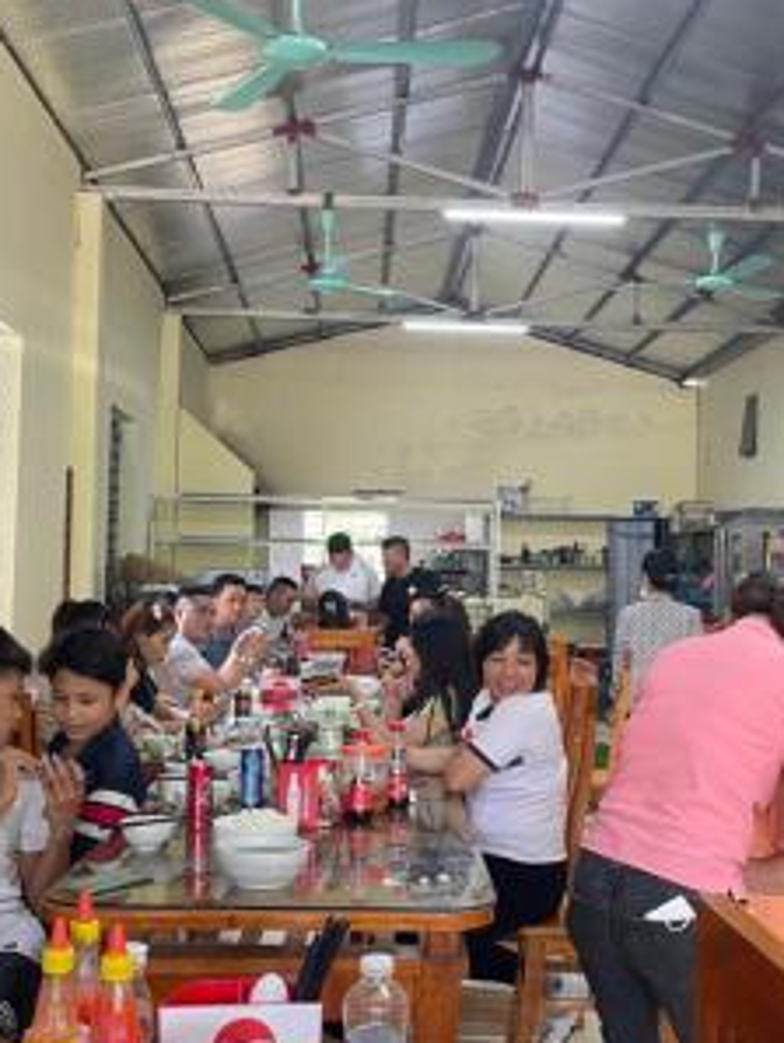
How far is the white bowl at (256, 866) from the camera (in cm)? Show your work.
Edge pixels: (218, 869), (307, 859)
True size ≈ 15.9 cm
Size in the image = √((307 − 218)² + (869 − 859)²) = 90 px
Focal length ≈ 1380 px
Depth = focal length × true size / size in the image = 1380 × 15.9 / 90 = 243.8 cm
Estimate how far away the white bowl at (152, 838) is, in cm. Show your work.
Edge pixels: (122, 835), (173, 835)
True size ≈ 10.0 cm
Size in the image = 173 − 122 = 51 px
Depth = focal length × true size / size in the image = 1380 × 10.0 / 51 = 270.6 cm
